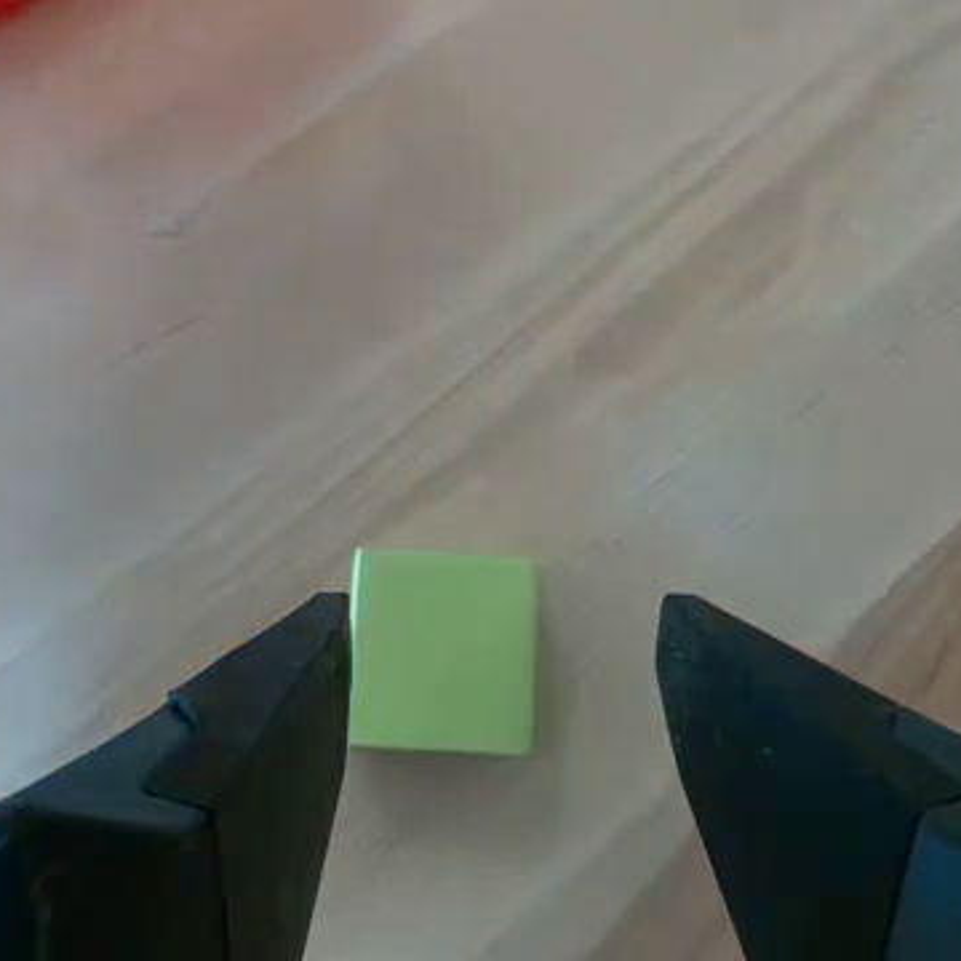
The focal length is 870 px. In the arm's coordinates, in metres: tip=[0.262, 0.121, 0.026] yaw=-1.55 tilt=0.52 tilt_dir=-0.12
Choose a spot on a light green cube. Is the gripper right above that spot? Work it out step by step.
Light green cube: at (441, 650)
Spot straight below the gripper: (484, 637)
Offset right in the picture ≈ -0.007 m
Offset up in the picture ≈ -0.002 m
Picture right, in the arm's axes = (cos(yaw), sin(yaw)) = (cos(-1.55), sin(-1.55)) = (0.021, -1.000)
Picture up, in the arm's axes = (-sin(yaw), cos(yaw)) = (1.000, 0.021)
Move = offset right × picture right + offset up × picture up = -0.007 × (0.021, -1.000) + (-0.002) × (1.000, 0.021) = (-0.002, 0.007) m
Target = tip + move = (0.262, 0.121) + (-0.002, 0.007) = (0.260, 0.128) m
Length of the move = √((-0.002)² + 0.007²) = 0.007 m
Lined up (within 0.02 m)? 0.007 < 0.02, so yes
